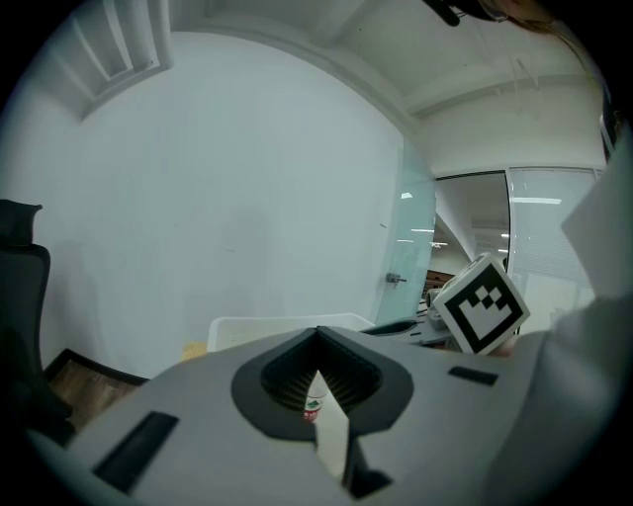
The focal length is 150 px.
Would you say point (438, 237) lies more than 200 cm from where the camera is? Yes.
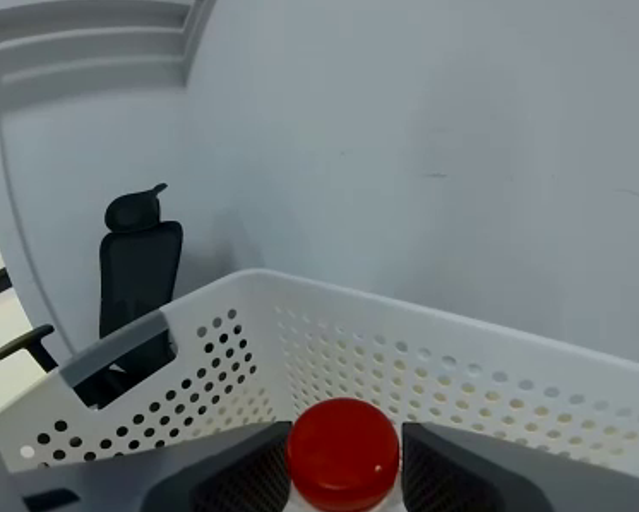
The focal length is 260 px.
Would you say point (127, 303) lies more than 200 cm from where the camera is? No.
